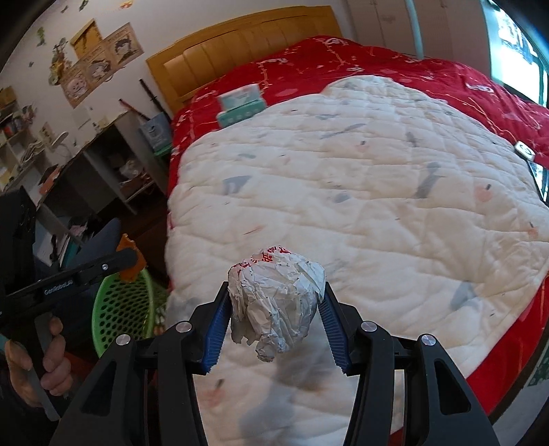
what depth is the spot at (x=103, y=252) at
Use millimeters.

548 mm.

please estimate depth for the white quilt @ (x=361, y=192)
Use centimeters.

24.8 cm.

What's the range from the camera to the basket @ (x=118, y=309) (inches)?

17.3 in.

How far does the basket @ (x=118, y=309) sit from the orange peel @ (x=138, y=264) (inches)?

17.6 in.

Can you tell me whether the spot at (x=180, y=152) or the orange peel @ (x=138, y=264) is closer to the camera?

The orange peel @ (x=138, y=264).

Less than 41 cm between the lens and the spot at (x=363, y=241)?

Yes.

